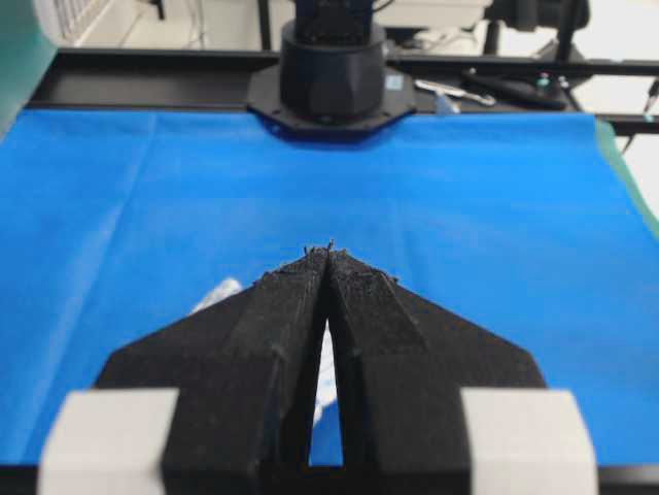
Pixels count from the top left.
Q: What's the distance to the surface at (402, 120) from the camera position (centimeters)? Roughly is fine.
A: 79 centimeters
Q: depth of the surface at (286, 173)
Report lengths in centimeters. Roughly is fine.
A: 70 centimeters
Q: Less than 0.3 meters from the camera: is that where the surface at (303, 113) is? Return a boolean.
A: false
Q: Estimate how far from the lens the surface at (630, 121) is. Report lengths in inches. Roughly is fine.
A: 31 inches
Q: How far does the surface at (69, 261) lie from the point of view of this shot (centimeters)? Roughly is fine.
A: 58 centimeters
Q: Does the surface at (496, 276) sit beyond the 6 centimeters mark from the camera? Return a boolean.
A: true
